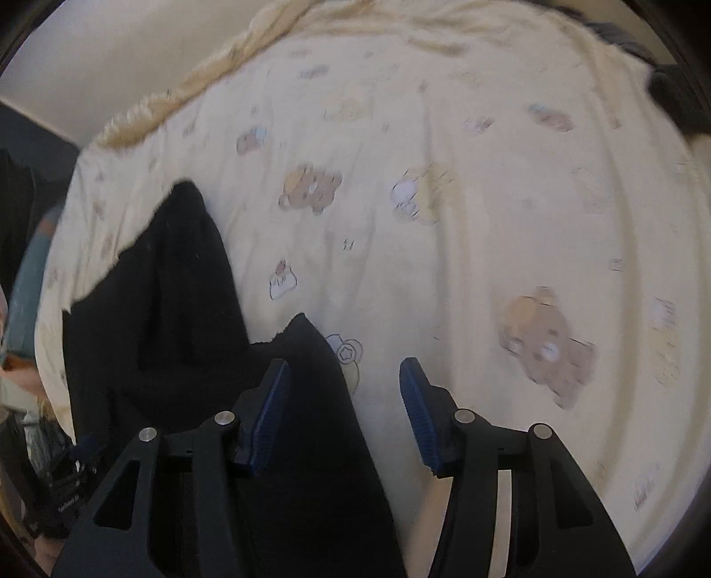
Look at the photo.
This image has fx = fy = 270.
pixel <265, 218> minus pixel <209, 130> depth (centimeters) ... -14
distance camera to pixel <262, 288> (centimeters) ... 23
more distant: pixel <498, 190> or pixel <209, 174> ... pixel <209, 174>
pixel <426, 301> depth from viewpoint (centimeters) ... 17
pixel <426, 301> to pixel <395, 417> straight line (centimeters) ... 8
